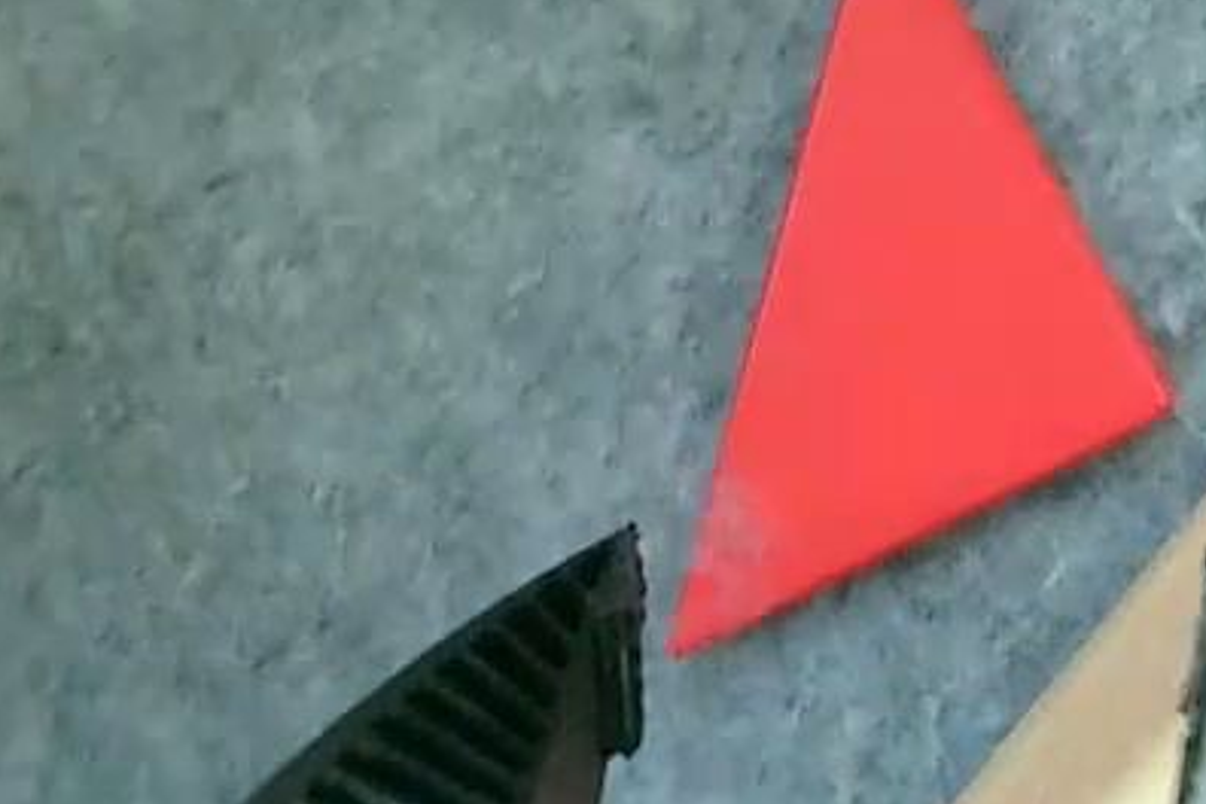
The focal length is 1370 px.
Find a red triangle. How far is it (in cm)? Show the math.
Position in the image: (945, 348)
Edges: (772, 265), (1160, 370)
Span in pixels = √((1160 - 772)² + (370 - 265)²) = 402 px
Actual span ≈ 4.5 cm
Depth = focal length × actual span / span in pixels = 1370 × 4.5 / 402 = 15.3 cm
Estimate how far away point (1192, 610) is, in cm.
15.3
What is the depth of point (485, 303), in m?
0.183
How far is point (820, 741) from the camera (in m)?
0.175
